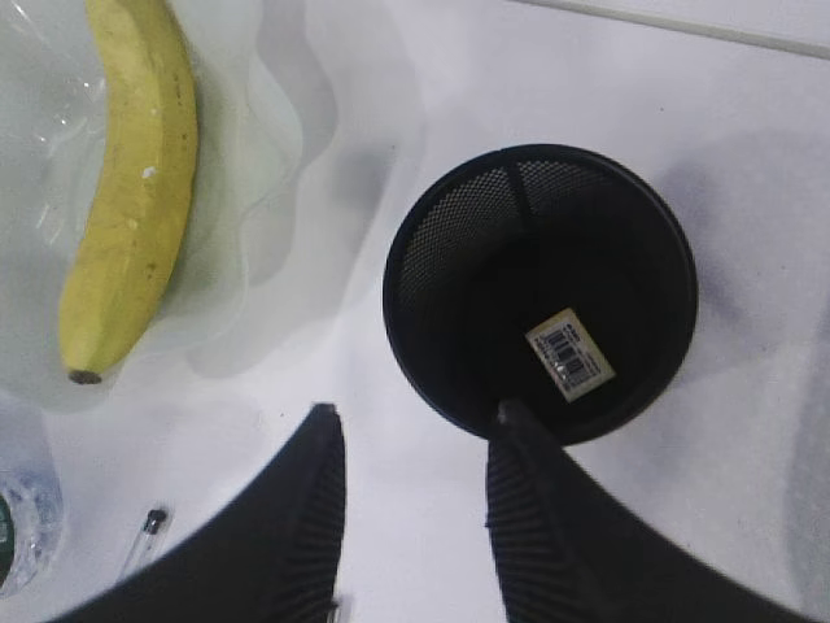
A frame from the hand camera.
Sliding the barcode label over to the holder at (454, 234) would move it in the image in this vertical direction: up.
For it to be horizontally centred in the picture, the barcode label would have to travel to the left.
